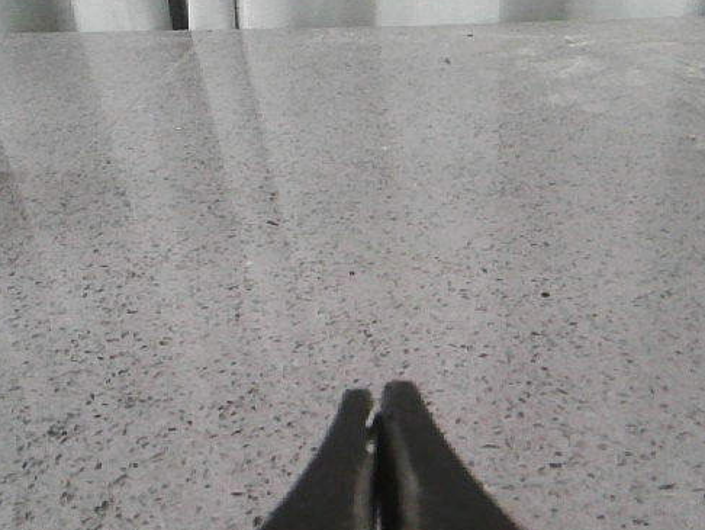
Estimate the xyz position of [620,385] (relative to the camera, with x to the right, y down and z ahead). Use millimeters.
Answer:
(82, 37, 220)

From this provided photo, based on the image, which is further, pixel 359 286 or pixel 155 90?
pixel 155 90

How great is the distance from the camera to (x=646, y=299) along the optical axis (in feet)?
0.841

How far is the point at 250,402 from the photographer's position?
0.732 feet

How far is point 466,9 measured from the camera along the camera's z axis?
61.3 cm

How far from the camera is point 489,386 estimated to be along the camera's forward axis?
0.223 m

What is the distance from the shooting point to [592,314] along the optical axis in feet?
0.825

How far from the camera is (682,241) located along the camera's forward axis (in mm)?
289

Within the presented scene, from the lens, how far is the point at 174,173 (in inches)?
14.75

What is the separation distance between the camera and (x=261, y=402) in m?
0.223

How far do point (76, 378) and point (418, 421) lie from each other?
171 mm

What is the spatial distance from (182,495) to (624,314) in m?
0.158

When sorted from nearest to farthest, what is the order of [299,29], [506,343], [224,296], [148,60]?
[506,343] → [224,296] → [148,60] → [299,29]

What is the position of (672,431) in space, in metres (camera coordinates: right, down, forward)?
(0.091, 0.047, 0.202)

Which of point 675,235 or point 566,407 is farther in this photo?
point 675,235

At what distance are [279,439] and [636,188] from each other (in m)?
0.215

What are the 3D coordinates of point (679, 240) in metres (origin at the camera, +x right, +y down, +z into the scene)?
(0.134, -0.010, 0.290)

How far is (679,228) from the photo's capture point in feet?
0.978

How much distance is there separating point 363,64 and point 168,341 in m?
0.334

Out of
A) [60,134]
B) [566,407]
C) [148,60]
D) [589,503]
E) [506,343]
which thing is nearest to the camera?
[589,503]

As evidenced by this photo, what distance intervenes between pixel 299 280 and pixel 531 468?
121mm

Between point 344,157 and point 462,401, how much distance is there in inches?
7.69

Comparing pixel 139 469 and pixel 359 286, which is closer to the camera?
pixel 139 469
